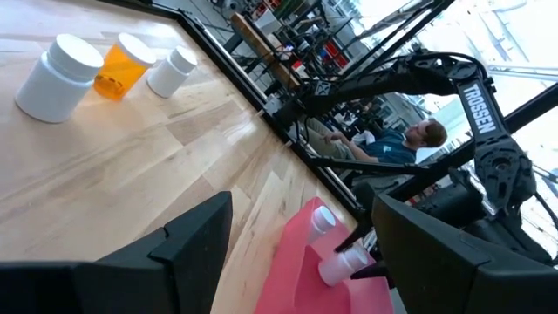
If the camera pans left, will the white bottle at <57, 85> drift toward the middle of the frame?
Yes
Would the white bottle at <57, 85> be on the left or right hand side of a person facing the camera head-on?
Right
